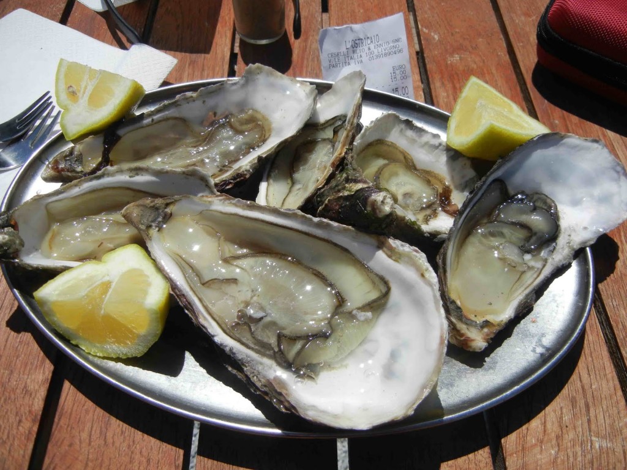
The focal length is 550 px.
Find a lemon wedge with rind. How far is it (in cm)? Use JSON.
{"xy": [109, 303], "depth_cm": 21.2}
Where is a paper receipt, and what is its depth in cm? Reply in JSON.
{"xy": [369, 54], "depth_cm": 34.2}
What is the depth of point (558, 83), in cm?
36.2
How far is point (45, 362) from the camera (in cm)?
23.6
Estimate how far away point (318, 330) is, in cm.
22.5
